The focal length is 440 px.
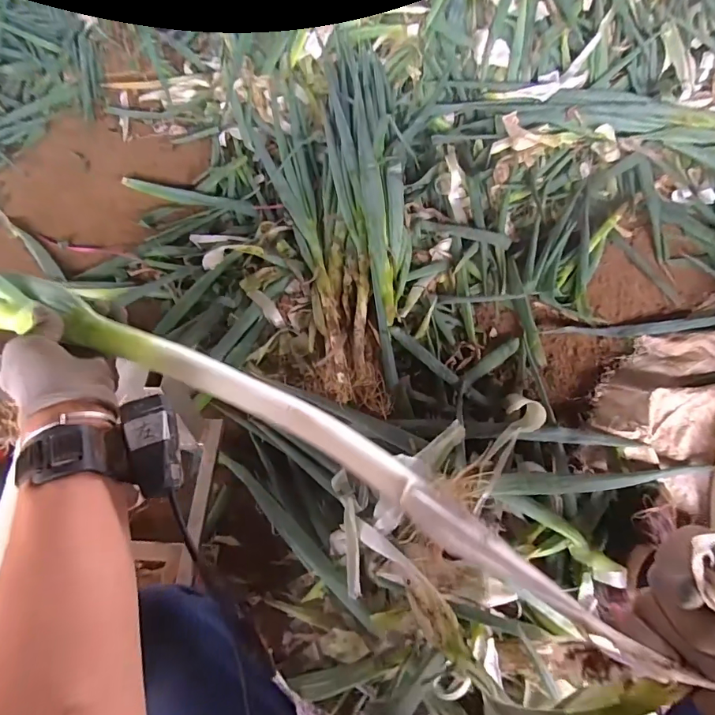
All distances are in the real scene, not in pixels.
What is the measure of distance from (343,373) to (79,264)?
73.5cm

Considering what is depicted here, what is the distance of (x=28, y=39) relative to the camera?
1367 millimetres

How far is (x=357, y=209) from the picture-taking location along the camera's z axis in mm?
1025

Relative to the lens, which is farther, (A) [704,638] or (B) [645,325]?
(B) [645,325]

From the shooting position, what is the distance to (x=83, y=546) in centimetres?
25.1

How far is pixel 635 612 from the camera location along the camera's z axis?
0.805 feet

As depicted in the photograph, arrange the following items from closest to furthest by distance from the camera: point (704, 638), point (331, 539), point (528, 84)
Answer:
point (704, 638), point (331, 539), point (528, 84)

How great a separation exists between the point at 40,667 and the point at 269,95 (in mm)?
1389

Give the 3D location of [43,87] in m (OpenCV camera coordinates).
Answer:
(-0.947, -0.814, 1.333)

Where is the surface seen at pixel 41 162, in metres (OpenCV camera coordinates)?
(-0.889, -0.547, 1.246)

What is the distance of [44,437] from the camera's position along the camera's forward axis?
0.287 m

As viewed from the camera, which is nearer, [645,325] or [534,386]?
[534,386]

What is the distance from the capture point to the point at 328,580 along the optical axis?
66.8 centimetres

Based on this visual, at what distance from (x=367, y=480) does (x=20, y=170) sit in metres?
1.443

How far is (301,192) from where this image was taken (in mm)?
1134

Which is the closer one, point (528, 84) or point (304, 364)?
point (304, 364)

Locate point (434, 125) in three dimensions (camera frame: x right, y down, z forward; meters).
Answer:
(0.220, -0.666, 1.268)

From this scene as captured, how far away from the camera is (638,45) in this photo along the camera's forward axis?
1.225m

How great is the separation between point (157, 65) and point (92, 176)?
1.338 feet

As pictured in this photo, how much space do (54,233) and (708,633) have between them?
1.382 m

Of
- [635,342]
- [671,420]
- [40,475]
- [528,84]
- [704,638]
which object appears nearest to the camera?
[704,638]

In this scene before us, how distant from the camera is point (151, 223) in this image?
1.132m

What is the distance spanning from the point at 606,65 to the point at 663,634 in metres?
1.492
